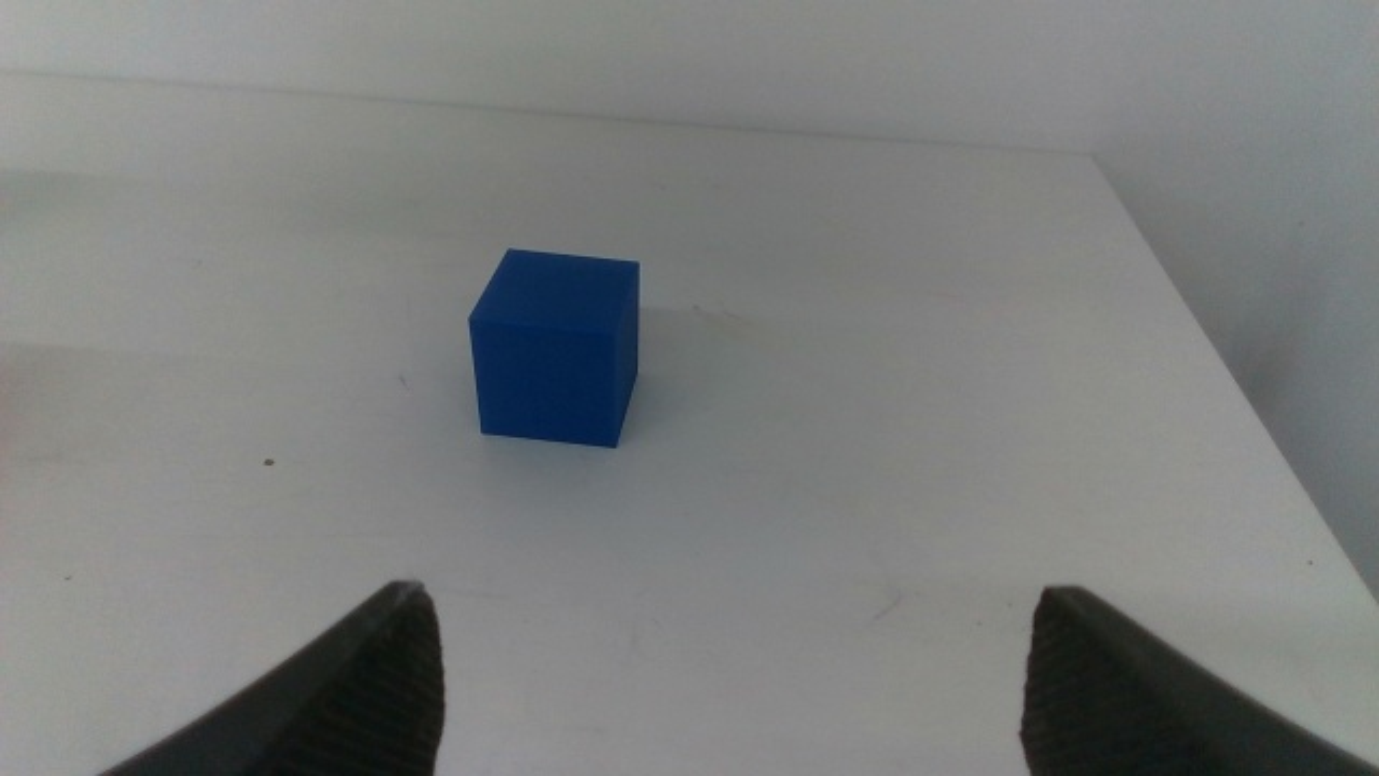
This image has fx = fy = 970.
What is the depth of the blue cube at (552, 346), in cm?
37.1
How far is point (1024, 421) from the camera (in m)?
0.399
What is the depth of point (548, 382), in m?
0.351
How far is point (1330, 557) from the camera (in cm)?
34.7
